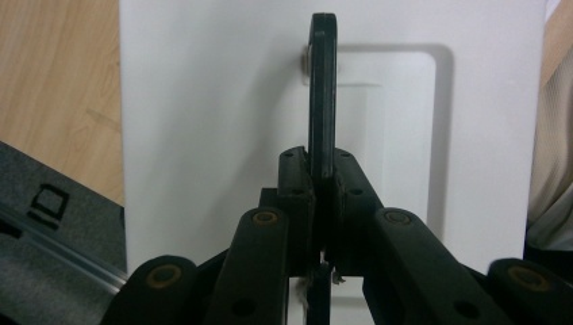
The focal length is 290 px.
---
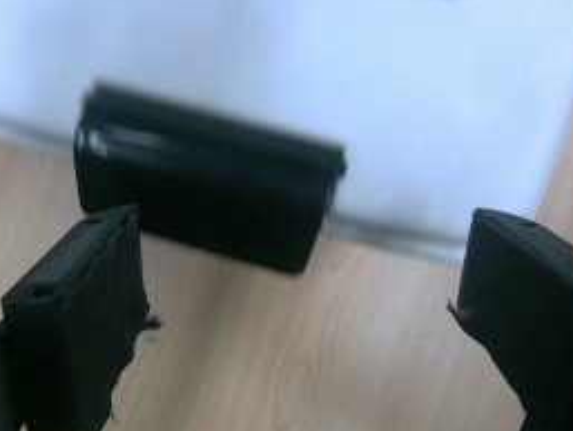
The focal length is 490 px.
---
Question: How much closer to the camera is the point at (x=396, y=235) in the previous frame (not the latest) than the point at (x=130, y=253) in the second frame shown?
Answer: 2.5 centimetres.

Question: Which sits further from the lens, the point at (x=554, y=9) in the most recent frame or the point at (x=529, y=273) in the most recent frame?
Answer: The point at (x=554, y=9) in the most recent frame.

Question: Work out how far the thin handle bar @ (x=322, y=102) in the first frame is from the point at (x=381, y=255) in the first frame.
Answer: ~4.5 centimetres.

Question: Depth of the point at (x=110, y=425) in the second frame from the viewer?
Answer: ~27.3 centimetres.

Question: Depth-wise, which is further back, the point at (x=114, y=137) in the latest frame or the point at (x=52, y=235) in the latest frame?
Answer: The point at (x=52, y=235) in the latest frame.

